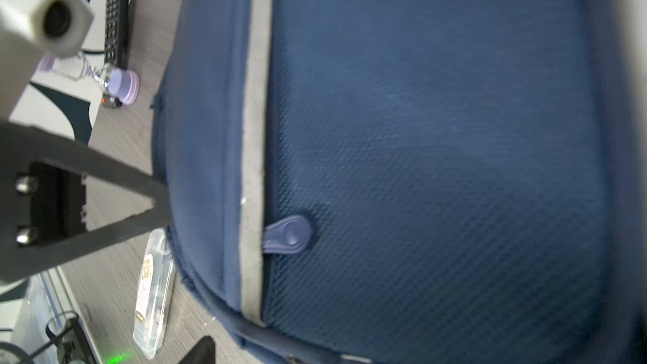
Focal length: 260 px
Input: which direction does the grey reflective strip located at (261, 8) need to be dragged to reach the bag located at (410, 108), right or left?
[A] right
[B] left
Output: A
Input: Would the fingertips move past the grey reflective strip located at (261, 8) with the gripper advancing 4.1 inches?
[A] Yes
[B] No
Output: A
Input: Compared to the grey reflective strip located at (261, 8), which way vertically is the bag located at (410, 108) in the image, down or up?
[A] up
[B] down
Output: B
